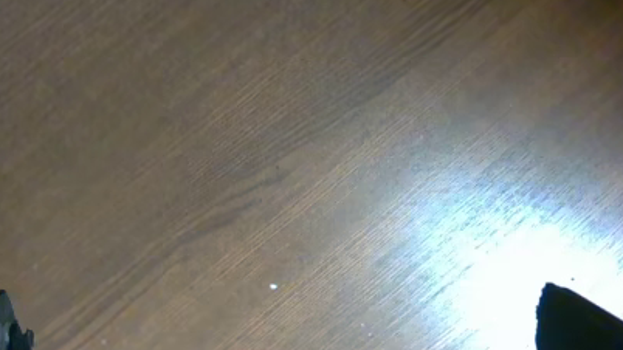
(1) depth of point column 406, row 138
Solution: It's 0.400m away.
(2) Check: point column 485, row 120 nearer than 0.2m to camera? Return a boolean.
Solution: false
(3) How far back from the lens is point column 383, row 87?
Solution: Approximately 0.392m.
(4) Depth to point column 540, row 51, please.
Solution: About 0.416m.
(5) Is the camera closer to point column 354, row 41 than to point column 622, row 236? Return a boolean.
Solution: true
(6) In this picture, how far from the camera is point column 395, row 149?
Solution: Point column 395, row 149 sits about 0.399m away.
